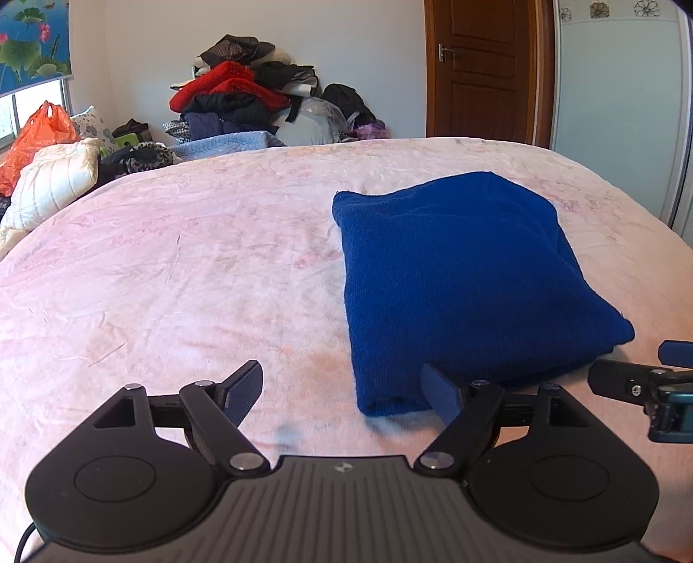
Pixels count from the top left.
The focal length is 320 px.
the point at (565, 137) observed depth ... 1.02m
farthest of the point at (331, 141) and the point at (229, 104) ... the point at (331, 141)
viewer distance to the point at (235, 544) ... 0.04m
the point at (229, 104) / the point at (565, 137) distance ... 1.62m
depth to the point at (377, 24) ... 1.71m
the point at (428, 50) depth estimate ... 1.80m
